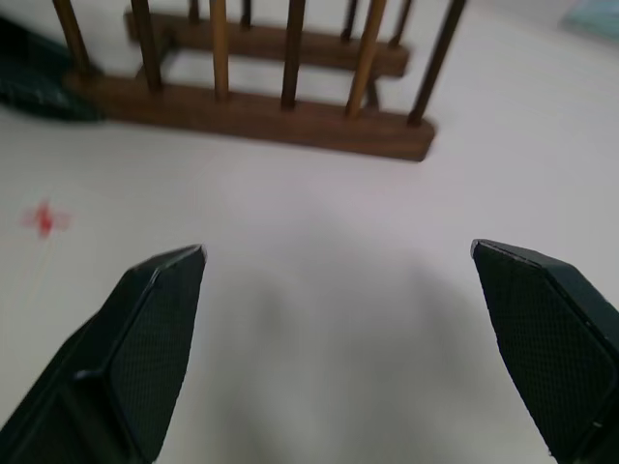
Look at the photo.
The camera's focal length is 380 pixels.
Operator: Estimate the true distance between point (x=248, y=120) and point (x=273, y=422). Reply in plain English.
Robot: Somewhere around 6.0 inches.
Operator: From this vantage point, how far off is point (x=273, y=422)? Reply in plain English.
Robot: It's about 4.7 inches away.
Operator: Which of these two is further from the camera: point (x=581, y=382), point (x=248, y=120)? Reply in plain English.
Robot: Point (x=248, y=120) is the more distant one.
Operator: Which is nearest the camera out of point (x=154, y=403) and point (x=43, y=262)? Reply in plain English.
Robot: It looks like point (x=154, y=403) is nearer.
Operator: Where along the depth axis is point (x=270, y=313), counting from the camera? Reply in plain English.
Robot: I'd say 5.7 inches.
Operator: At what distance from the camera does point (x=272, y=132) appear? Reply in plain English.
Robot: That's 8.4 inches.
